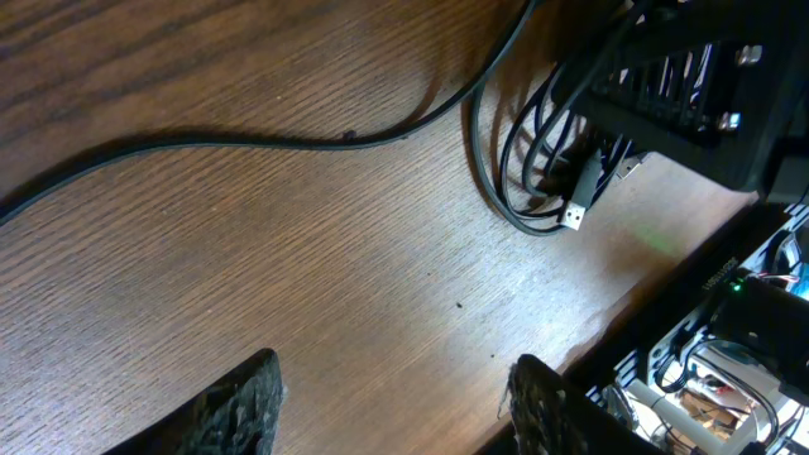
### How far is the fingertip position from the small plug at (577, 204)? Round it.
Straight-line range from the fingertips to the small plug at (577, 204): 16cm.

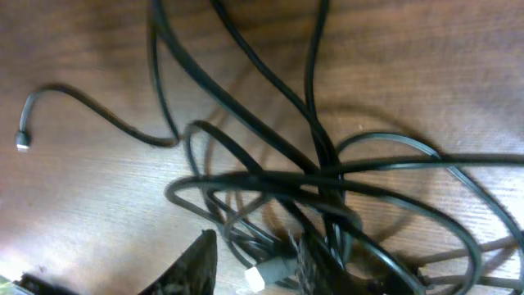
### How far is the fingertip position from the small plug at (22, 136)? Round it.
Straight-line range from the fingertips to the small plug at (22, 136): 29cm.

